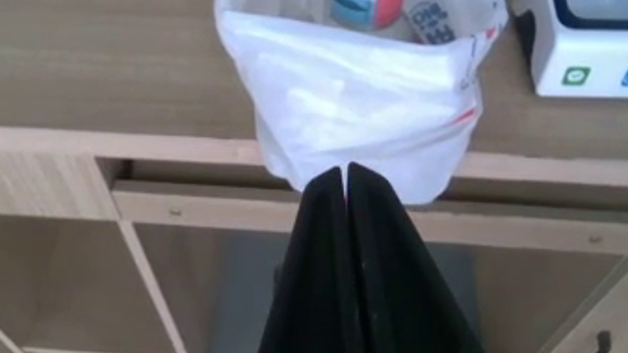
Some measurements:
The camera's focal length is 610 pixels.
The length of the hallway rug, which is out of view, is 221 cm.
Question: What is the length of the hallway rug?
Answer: 221 cm

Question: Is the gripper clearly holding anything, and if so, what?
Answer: It isn't clear from this view, as the dark jaws are closed together and overlap the lower edge of the white plastic bag.

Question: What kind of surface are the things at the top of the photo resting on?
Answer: A wooden desk or counter top

Question: Measure the spot at column 602, row 19 to the shopping bag at column 339, row 90, straight line. Use a full sentence.
Answer: Taking depth into account, the spot at column 602, row 19 and the shopping bag at column 339, row 90 are 8.8 inches apart.

Question: checking depth order, pixel column 143, row 298 or the shopping bag at column 339, row 90 nearer the camera? Use a full sentence.
Answer: Measured from the camera, the closer of pixel column 143, row 298 and the shopping bag at column 339, row 90 is the shopping bag at column 339, row 90.

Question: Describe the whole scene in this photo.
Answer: A white plastic bag with a few items inside sits at the edge of a piece of light wooden furniture, hanging over its front. A mostly white object with a green mark is at the upper right, and there are open spaces below the top. Two dark, pointed gripper jaws reach up from the bottom of the view.

